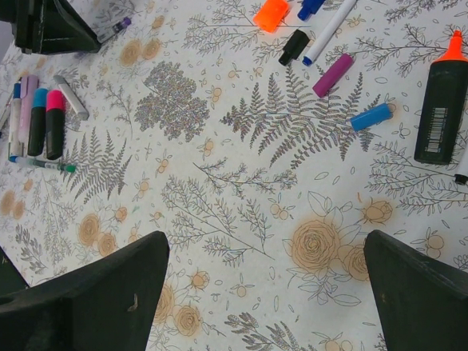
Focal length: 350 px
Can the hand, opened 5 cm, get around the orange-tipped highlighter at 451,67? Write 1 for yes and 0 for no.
1
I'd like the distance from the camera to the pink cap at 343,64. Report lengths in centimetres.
29.3 cm.
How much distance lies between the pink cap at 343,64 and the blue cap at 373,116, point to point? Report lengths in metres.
0.058 m.
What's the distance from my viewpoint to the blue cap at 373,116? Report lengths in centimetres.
27.1 cm.
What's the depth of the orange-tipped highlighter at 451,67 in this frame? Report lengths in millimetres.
242 mm.
